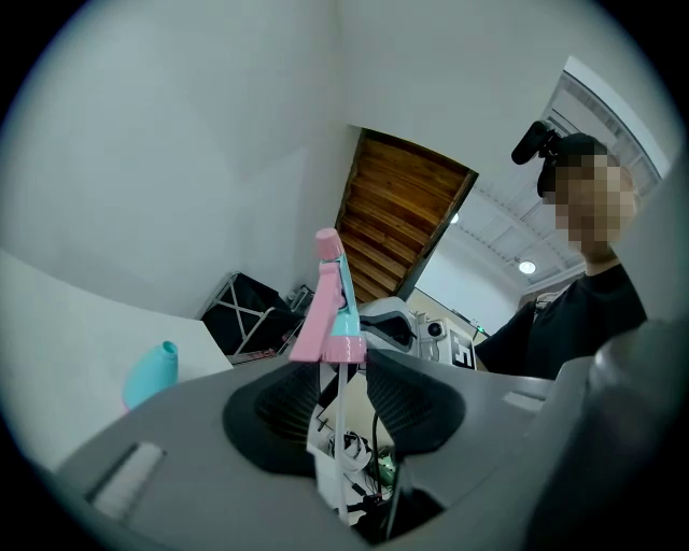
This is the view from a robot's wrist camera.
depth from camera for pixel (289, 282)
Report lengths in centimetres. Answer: 215
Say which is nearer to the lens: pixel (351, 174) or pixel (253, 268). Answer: pixel (253, 268)
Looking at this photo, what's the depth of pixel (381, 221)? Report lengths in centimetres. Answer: 186
